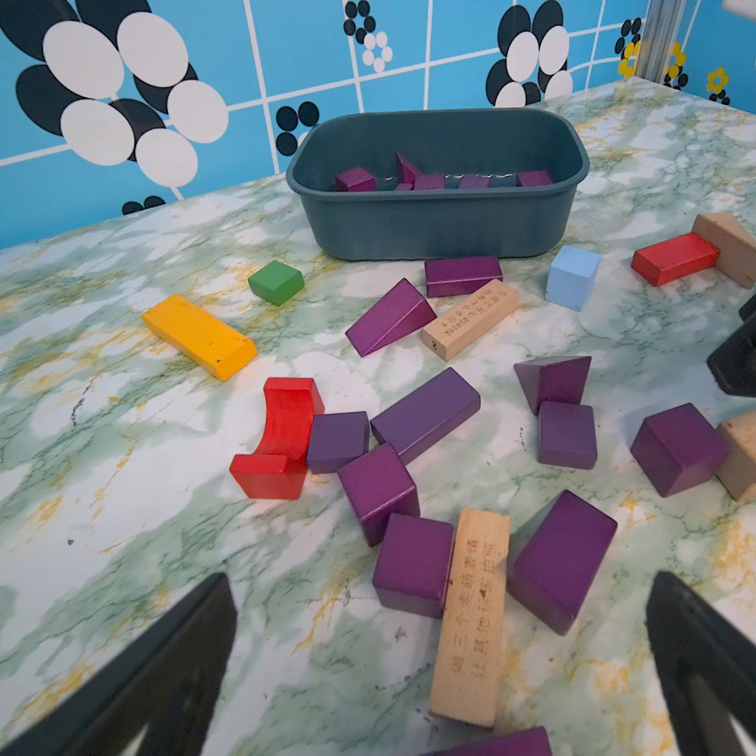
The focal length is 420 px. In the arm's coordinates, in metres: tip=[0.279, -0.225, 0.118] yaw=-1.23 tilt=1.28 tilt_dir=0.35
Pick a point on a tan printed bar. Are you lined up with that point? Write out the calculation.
Tan printed bar: pixel (469, 616)
Going straight down, the gripper lands at: (441, 689)
Gap right in the picture ≈ 0.012 m
Gap up in the picture ≈ 0.023 m
Picture right, in the arm's axes = (cos(yaw), sin(yaw)) = (cos(-1.23), sin(-1.23)) = (0.334, -0.942)
Picture up, in the arm's axes = (-sin(yaw), cos(yaw)) = (0.942, 0.334)
Move = gap right * picture right + gap up * picture up = 0.012 * (0.334, -0.942) + 0.023 * (0.942, 0.334) = (0.026, -0.004) m
Target = tip + move = (0.279, -0.225) + (0.026, -0.004) = (0.305, -0.229) m
Distance to move = sqrt(0.026^2 + (-0.004)^2) = 0.026 m
Lined up (within 0.02 m)? 0.026 >= 0.02, so no
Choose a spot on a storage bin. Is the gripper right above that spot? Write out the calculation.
Storage bin: pixel (435, 223)
Going straight down, the gripper lands at: (441, 689)
Gap right in the picture ≈ 0.002 m
Gap up in the picture ≈ 0.268 m
Picture right, in the arm's axes = (cos(yaw), sin(yaw)) = (cos(-1.23), sin(-1.23)) = (0.334, -0.942)
Picture up, in the arm's axes = (-sin(yaw), cos(yaw)) = (0.942, 0.334)
Move = gap right * picture right + gap up * picture up = 0.002 * (0.334, -0.942) + 0.268 * (0.942, 0.334) = (0.253, 0.088) m
Target = tip + move = (0.279, -0.225) + (0.253, 0.088) = (0.532, -0.137) m
Distance to move = sqrt(0.253^2 + 0.088^2) = 0.268 m
Lined up (within 0.02 m)? 0.268 >= 0.02, so no
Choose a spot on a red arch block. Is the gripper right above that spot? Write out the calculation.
Red arch block: pixel (283, 431)
Going straight down, the gripper lands at: (441, 689)
Gap right in the picture ≈ -0.089 m
Gap up in the picture ≈ 0.115 m
Picture right, in the arm's axes = (cos(yaw), sin(yaw)) = (cos(-1.23), sin(-1.23)) = (0.334, -0.942)
Picture up, in the arm's axes = (-sin(yaw), cos(yaw)) = (0.942, 0.334)
Move = gap right * picture right + gap up * picture up = -0.089 * (0.334, -0.942) + 0.115 * (0.942, 0.334) = (0.079, 0.122) m
Target = tip + move = (0.279, -0.225) + (0.079, 0.122) = (0.358, -0.103) m
Distance to move = sqrt(0.079^2 + 0.122^2) = 0.145 m
Lined up (within 0.02 m)? 0.145 >= 0.02, so no
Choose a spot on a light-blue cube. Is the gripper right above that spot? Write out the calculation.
Light-blue cube: pixel (572, 277)
Going straight down, the gripper lands at: (441, 689)
Gap right in the picture ≈ 0.100 m
Gap up in the picture ≈ 0.221 m
Picture right, in the arm's axes = (cos(yaw), sin(yaw)) = (cos(-1.23), sin(-1.23)) = (0.334, -0.942)
Picture up, in the arm's axes = (-sin(yaw), cos(yaw)) = (0.942, 0.334)
Move = gap right * picture right + gap up * picture up = 0.100 * (0.334, -0.942) + 0.221 * (0.942, 0.334) = (0.242, -0.020) m
Target = tip + move = (0.279, -0.225) + (0.242, -0.020) = (0.521, -0.245) m
Distance to move = sqrt(0.242^2 + (-0.020)^2) = 0.243 m
Lined up (within 0.02 m)? 0.243 >= 0.02, so no
